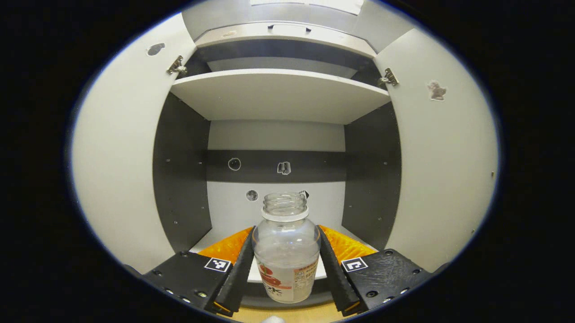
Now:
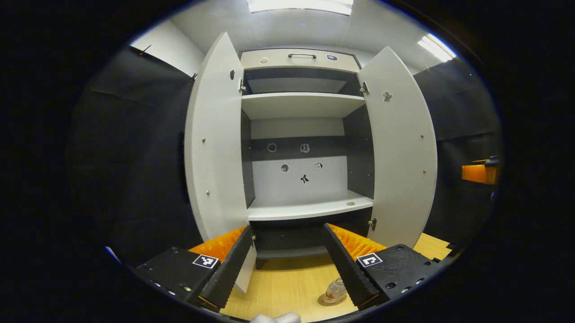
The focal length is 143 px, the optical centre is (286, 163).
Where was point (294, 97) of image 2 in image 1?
[263, 77]
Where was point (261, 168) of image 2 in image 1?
[218, 193]
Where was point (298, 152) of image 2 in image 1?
[274, 173]
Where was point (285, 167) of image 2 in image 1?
[252, 193]
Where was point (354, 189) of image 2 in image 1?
[351, 230]
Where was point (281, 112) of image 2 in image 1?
[249, 109]
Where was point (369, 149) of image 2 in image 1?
[391, 181]
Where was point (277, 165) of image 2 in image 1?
[242, 191]
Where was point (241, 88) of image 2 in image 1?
[178, 68]
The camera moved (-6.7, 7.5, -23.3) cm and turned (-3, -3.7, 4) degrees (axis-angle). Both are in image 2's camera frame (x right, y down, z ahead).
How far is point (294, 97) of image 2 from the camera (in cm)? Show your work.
Match in image 1: (263, 77)
Lens distortion: too large to triangulate
Estimated depth ≈ 43.4 cm
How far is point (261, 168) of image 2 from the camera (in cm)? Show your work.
Match in image 1: (218, 193)
Lens distortion: too large to triangulate
Estimated depth ≈ 66.2 cm
